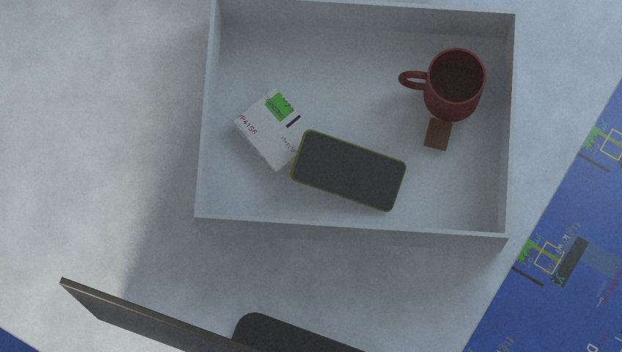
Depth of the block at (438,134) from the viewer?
2.3 m
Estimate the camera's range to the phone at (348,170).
2.3 m
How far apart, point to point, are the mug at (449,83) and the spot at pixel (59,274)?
0.6 m
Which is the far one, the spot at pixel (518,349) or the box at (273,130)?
the spot at pixel (518,349)
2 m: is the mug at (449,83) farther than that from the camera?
yes
